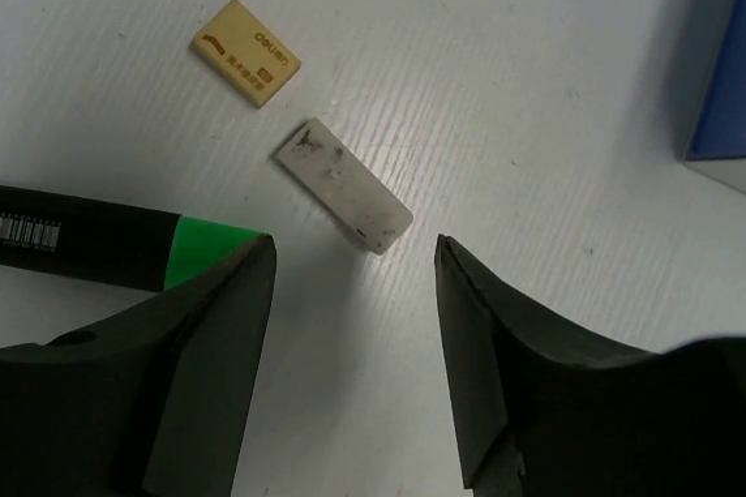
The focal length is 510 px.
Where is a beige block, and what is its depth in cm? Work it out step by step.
Location: (241, 50)
Edge pixels: (212, 20), (279, 87)
Size in the image = √((279 - 212)² + (87 - 20)²) = 95 px
True size ≈ 3.2 cm
Depth = focal length · true size / size in the image = 510 · 3.2 / 95 = 17.2 cm
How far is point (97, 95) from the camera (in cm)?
17.7
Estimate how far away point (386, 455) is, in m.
0.201
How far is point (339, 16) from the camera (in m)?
0.197
